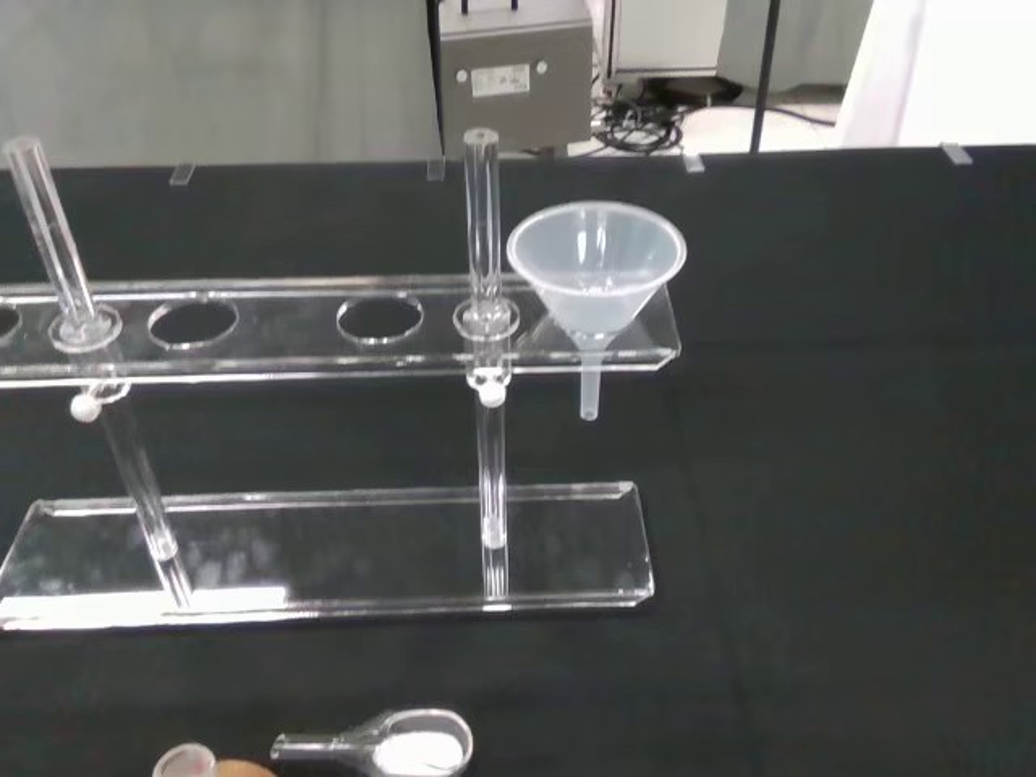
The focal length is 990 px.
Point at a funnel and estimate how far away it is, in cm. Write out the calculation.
Location: (596, 272)
Opposite edges: (507, 251), (632, 323)
Size in the image = √((632 - 507)² + (323 - 251)²) = 144 px
True size ≈ 7.2 cm
Depth = focal length · true size / size in the image = 990 · 7.2 / 144 = 49.5 cm
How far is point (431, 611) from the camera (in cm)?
60.4
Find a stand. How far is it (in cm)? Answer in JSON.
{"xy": [483, 245], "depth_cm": 49.0}
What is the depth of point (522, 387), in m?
0.768
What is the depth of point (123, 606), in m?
0.605
